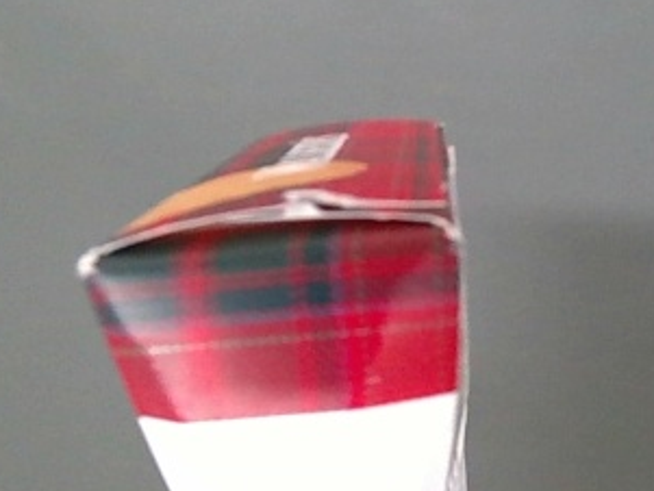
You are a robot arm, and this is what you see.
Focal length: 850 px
Tell me how far into the scene pixel <107, 259> sits, measured from the camera. Report lengths in cm. Reply in plain English.
Estimated at 9.4 cm.
Give the depth of pixel <190, 316> relative to the camera. Report lengths in cm. Reply in plain English.
Close to 9.3 cm.
Which is at a greater distance from the camera, pixel <181, 350> or pixel <366, 70>? Reply in plain English.
Pixel <366, 70> is the more distant one.
i need the depth for pixel <546, 57>
Report lengths in cm. Reply in plain English.
Roughly 54.0 cm.
What's the camera's distance to pixel <387, 79> in cm? Reply in plain English.
56.7 cm from the camera.
What's the camera depth reading for pixel <639, 274> in cm? Reply in plain English.
Estimated at 55.8 cm.
